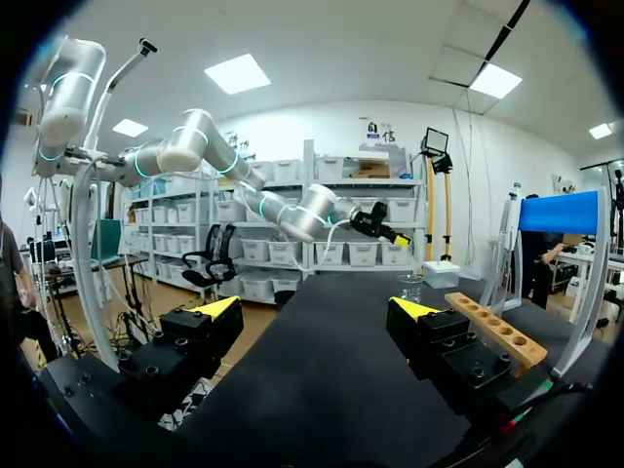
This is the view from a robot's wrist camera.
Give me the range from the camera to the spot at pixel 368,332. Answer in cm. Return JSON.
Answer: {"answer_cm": 36}
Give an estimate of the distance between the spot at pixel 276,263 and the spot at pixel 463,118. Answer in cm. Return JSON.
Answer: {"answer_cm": 322}
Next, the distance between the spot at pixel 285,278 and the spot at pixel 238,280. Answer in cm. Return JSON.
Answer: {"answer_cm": 54}
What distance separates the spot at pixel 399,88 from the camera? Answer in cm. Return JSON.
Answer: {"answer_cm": 199}
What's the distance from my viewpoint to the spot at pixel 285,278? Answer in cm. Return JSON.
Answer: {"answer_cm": 216}
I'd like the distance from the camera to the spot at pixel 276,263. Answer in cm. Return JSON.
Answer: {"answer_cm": 203}
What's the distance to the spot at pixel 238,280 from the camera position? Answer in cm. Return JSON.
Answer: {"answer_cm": 215}
